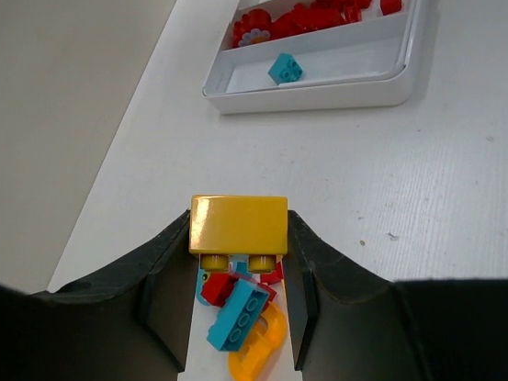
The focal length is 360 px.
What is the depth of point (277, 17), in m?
0.524
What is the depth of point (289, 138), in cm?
43.4
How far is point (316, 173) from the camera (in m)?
0.394
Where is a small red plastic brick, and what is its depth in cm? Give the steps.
Location: (217, 288)
Opposite edges: (206, 282), (230, 294)
Span in the image = sqrt((230 - 206)^2 + (294 - 282)^2) = 27 px
Real span: about 2.5 cm
Depth = focal length * real span / span in the image = 360 * 2.5 / 27 = 33.3 cm
